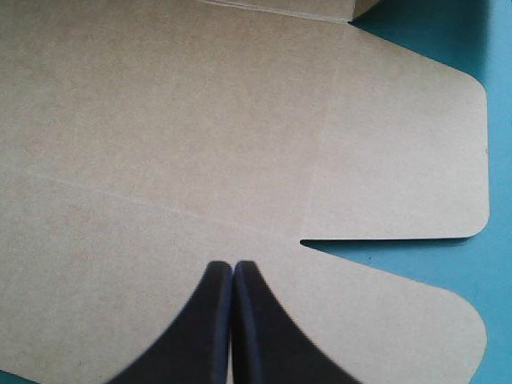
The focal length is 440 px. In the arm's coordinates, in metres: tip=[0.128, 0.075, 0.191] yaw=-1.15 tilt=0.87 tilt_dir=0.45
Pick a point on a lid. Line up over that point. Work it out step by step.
Lid: at (167, 118)
Spot straight below the gripper: (234, 350)
Offset right in the image: about -0.046 m
Offset up in the image: about 0.143 m
Image right, in the arm's axes = (cos(yaw), sin(yaw)) = (cos(-1.15), sin(-1.15)) = (0.408, -0.913)
Image up, in the arm's axes = (-sin(yaw), cos(yaw)) = (0.913, 0.408)
Move = offset right * image right + offset up * image up = -0.046 * (0.408, -0.913) + 0.143 * (0.913, 0.408) = (0.112, 0.100) m
New position = tip + move = (0.128, 0.075) + (0.112, 0.100) = (0.240, 0.175) m
Length of the move = sqrt(0.112^2 + 0.100^2) = 0.150 m
Lined up to begin with (within 0.02 m)? 0.150 >= 0.02, so no
